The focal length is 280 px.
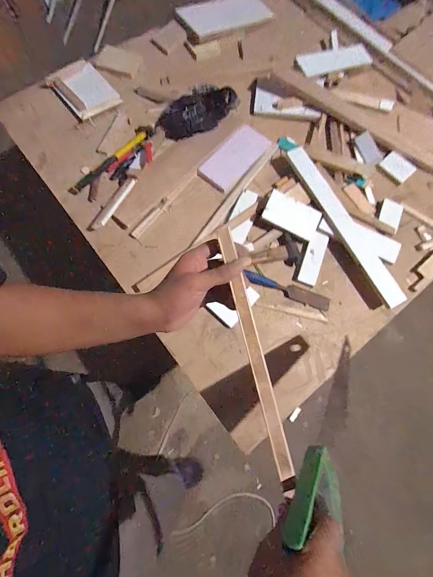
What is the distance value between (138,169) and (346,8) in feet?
2.99

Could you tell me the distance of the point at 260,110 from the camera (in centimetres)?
85.1

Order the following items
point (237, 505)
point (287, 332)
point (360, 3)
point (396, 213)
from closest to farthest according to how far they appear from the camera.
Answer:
point (237, 505), point (287, 332), point (396, 213), point (360, 3)

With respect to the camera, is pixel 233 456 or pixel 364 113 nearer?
pixel 233 456

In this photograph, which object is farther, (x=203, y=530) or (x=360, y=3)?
(x=360, y=3)

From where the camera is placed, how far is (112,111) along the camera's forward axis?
0.81 m

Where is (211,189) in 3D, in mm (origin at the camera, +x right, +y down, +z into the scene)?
(-14, -269, 774)

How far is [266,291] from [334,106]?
589mm

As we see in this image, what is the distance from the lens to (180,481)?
0.57 m

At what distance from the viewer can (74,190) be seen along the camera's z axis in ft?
2.48

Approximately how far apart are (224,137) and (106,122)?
0.35 m

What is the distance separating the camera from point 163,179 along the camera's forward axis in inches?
30.09

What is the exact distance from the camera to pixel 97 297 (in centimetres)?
35.9

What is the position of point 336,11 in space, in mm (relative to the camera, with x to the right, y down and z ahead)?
(405, -934, 956)

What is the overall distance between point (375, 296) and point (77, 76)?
1.00m

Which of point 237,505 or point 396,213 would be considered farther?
point 396,213

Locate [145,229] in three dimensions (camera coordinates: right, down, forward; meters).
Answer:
(-0.188, -0.156, 0.745)

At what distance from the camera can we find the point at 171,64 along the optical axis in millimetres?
913

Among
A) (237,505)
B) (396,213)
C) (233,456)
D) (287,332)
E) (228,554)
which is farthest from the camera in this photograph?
(396,213)

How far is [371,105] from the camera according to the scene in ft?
2.68

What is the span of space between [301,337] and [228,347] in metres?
0.18

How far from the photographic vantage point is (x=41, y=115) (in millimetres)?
771

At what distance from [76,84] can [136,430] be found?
0.93 m
